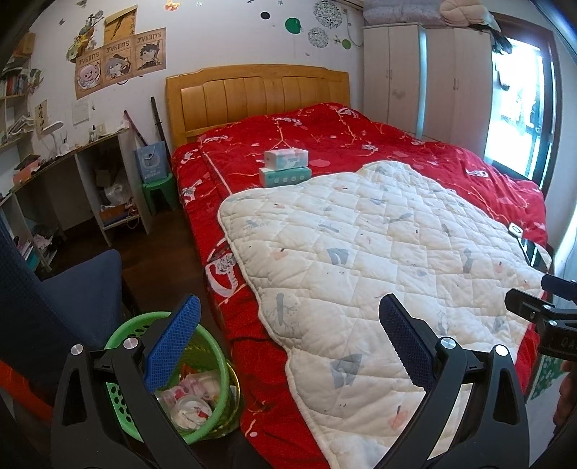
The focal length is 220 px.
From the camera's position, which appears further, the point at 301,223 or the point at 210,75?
the point at 210,75

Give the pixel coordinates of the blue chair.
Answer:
(72,289)

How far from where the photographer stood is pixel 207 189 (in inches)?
32.40

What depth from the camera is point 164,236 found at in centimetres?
136.2

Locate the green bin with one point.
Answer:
(213,408)

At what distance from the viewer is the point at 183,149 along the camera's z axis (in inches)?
54.44

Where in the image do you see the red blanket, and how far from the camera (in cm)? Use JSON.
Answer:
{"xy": [307, 141], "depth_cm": 128.1}

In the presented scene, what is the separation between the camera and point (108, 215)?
119.0 cm

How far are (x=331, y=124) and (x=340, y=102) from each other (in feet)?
2.113

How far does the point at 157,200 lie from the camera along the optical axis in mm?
1572

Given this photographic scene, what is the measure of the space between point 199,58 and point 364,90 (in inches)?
70.59

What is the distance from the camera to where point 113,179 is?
47.63 inches

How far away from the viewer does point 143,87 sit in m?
1.192

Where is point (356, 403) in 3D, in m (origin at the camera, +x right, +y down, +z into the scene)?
(0.077, 0.197, 0.193)

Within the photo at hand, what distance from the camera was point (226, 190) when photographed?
0.694 metres

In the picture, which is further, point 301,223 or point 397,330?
point 301,223

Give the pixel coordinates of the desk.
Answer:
[72,155]

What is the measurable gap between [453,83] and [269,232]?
2123 mm

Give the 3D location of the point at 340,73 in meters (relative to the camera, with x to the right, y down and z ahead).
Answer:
(0.524, -1.667, 1.840)

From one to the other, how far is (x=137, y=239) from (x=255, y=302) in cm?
142.6
